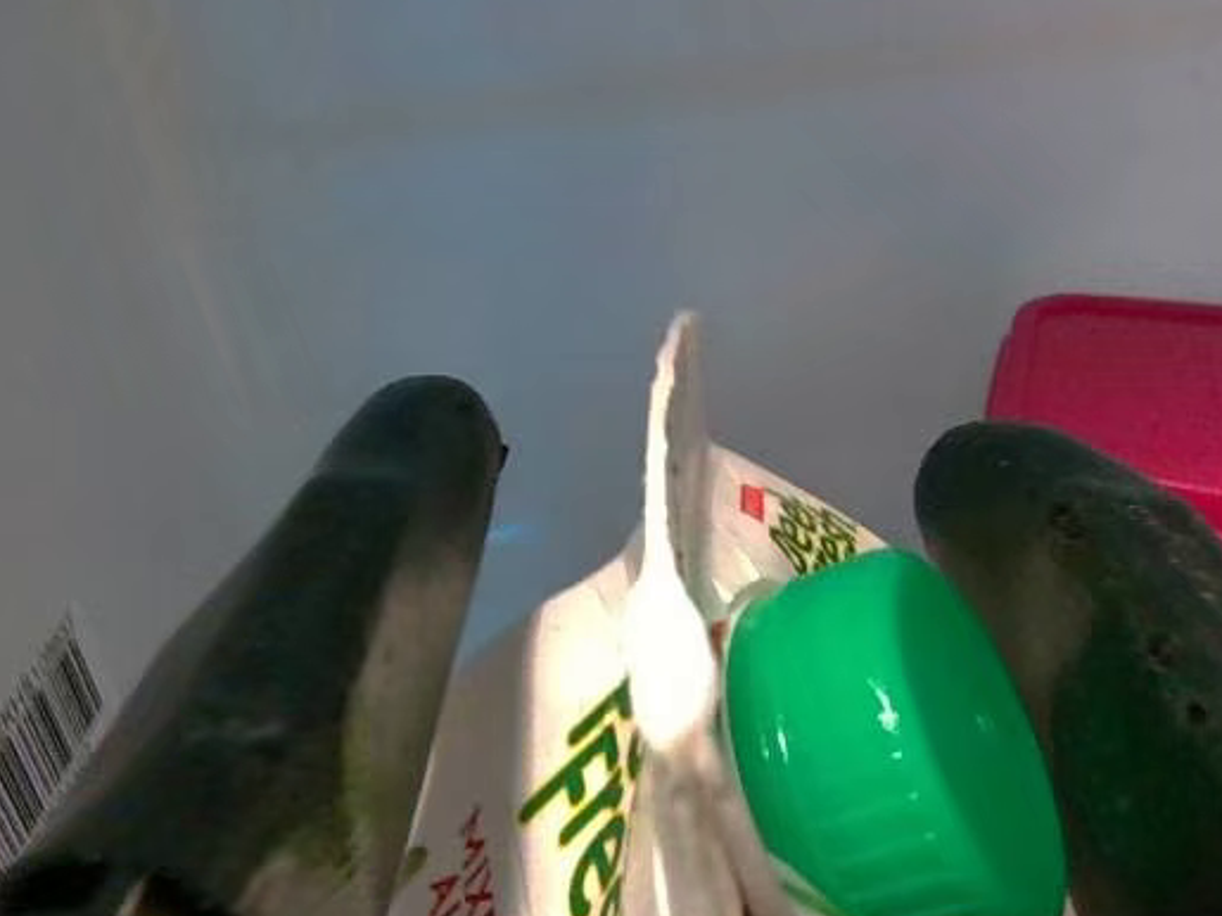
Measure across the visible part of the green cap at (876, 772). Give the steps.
True size ≈ 2.3 cm
Edge pixels: (754, 817), (1026, 718)
Size in the image = sqrt((1026 - 754)^2 + (817 - 718)^2) = 289 px
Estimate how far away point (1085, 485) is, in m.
0.08
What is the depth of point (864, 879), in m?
0.07
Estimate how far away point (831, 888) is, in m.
0.07
